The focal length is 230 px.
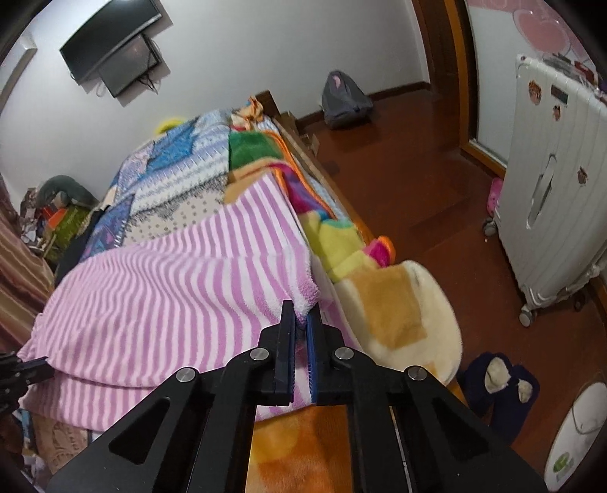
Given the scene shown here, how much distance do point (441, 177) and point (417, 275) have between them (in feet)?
2.94

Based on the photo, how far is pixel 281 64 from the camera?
119.3 cm

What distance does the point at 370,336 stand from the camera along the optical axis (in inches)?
5.96

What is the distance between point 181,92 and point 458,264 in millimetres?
1760

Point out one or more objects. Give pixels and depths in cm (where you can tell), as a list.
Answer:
- white suitcase (550, 212)
- grey backpack (345, 102): 120.4 cm

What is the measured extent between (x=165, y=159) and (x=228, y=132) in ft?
0.54

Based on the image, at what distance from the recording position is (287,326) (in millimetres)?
94

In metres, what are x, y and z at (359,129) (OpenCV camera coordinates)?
(0.393, -0.751, 1.263)

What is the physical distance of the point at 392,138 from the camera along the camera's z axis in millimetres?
1117

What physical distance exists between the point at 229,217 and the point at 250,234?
4.1cm

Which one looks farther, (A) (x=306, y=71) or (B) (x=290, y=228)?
(A) (x=306, y=71)

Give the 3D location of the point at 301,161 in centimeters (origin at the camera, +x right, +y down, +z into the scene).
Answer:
(1.4, -22.0, 53.8)

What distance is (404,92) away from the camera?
145.8 cm

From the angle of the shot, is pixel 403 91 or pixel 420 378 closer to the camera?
pixel 420 378

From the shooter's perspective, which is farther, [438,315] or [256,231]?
[256,231]

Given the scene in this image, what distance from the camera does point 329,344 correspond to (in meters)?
0.08

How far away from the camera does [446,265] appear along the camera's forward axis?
64.0cm

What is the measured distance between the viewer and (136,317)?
0.624 ft
